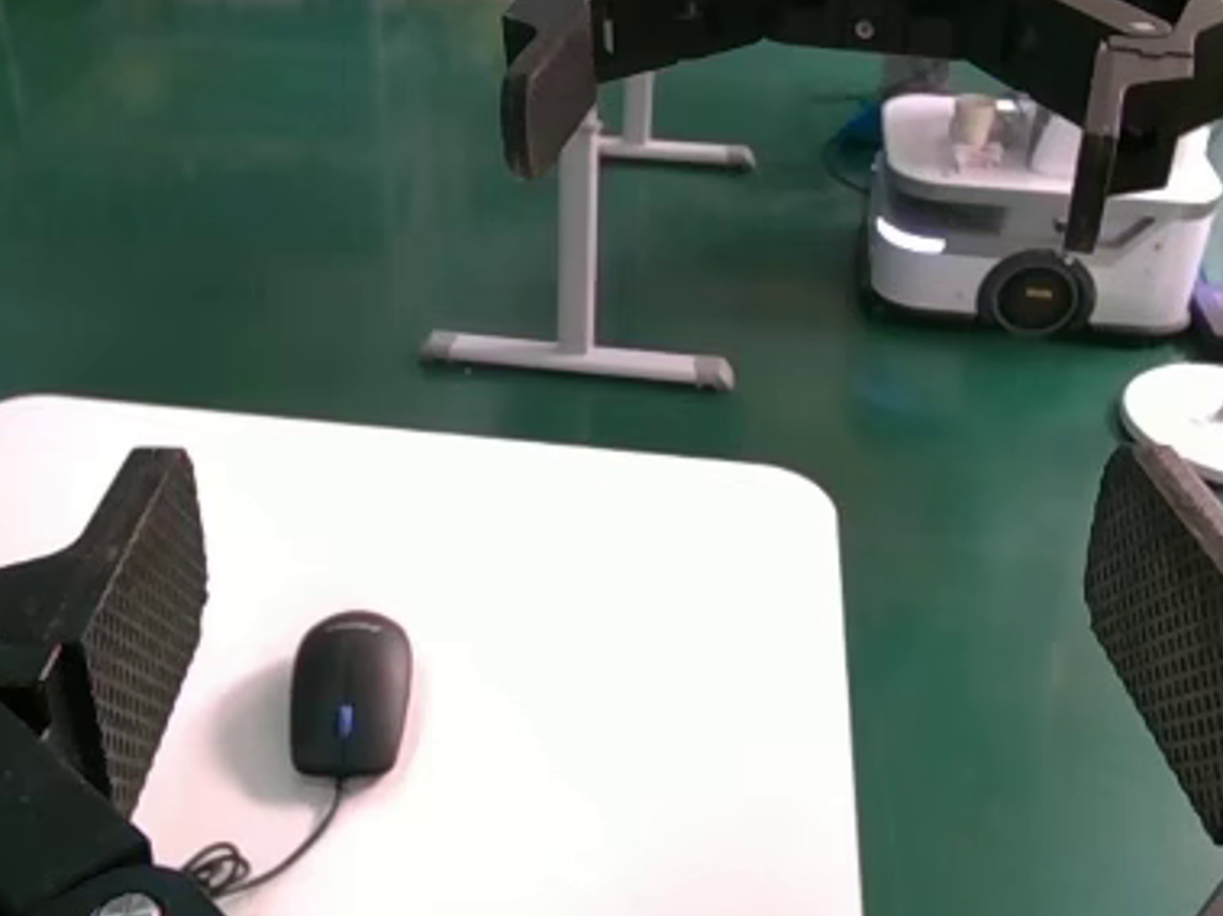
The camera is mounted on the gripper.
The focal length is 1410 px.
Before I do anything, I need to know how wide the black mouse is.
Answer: 59 mm.
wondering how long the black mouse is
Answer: 84 mm.
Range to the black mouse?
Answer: 711 mm.
